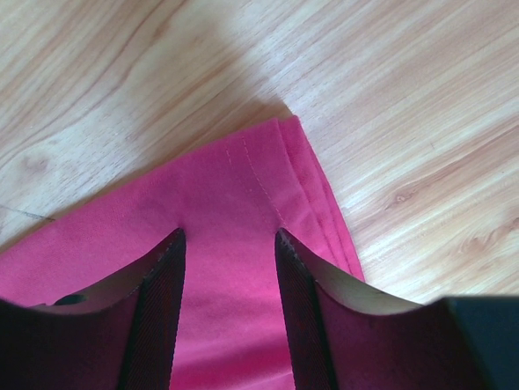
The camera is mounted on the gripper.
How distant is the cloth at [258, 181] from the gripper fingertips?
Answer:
30 millimeters.
